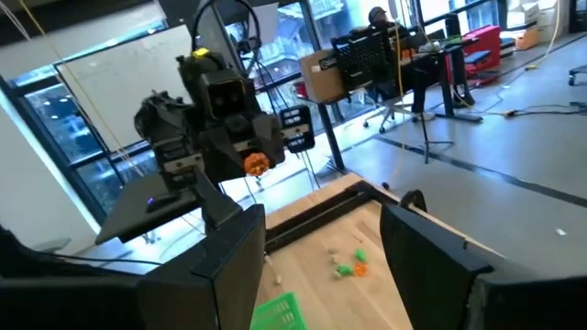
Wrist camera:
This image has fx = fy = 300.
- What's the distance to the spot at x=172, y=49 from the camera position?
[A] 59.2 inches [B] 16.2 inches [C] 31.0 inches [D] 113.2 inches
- [D] 113.2 inches
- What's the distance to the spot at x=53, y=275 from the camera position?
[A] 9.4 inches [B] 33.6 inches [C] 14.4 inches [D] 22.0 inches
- [D] 22.0 inches
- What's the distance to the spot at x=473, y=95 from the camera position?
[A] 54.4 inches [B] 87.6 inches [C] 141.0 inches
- [C] 141.0 inches
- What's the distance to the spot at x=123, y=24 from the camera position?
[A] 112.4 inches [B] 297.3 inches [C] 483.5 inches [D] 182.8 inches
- [A] 112.4 inches
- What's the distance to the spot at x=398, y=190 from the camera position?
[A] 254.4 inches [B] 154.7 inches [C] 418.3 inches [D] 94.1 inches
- [D] 94.1 inches
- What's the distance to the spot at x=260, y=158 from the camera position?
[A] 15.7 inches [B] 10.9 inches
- [B] 10.9 inches
